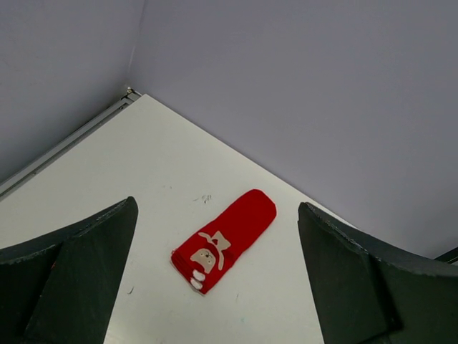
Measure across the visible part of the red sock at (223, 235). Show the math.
Real size ≈ 7.6 cm
Endpoints: (211, 222), (241, 253)
Apparent size = √((241 − 211)² + (253 − 222)²) = 43 px
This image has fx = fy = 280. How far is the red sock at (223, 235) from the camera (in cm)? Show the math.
Distance = focal length × real size ÷ apparent size = 280 × 7.6 ÷ 43 = 49.5 cm
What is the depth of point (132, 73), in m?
0.65
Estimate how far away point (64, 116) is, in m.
0.50
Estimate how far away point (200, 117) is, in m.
0.66
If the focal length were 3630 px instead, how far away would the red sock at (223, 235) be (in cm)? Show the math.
Distance = focal length × real size ÷ apparent size = 3630 × 7.6 ÷ 43 = 641.6 cm
